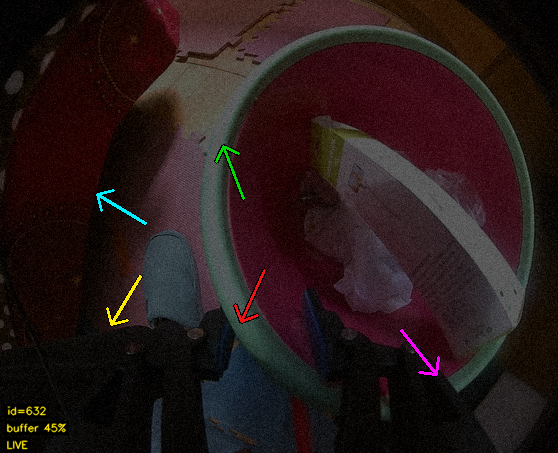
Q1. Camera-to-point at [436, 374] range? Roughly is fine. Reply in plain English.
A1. The depth of the point at [436, 374] is 0.05 m.

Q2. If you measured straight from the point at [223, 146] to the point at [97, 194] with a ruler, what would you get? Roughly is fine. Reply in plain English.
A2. The straight-line distance between the point at [223, 146] and the point at [97, 194] is 0.41 m.

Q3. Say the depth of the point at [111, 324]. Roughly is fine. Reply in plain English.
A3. The camera is separated from the point at [111, 324] by 0.32 m.

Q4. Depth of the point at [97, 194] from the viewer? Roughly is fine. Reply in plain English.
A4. In this image, the depth of the point at [97, 194] is roughly 0.32 m.

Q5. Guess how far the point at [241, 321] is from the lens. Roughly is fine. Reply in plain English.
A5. The distance between the camera and the point at [241, 321] comes out to 0.08 m.

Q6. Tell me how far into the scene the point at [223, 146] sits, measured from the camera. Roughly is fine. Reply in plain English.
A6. The camera sees the point at [223, 146] at a depth of 0.10 m.

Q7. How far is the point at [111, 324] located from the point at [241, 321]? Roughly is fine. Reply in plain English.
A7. The distance from the point at [111, 324] to the point at [241, 321] is 0.43 m.

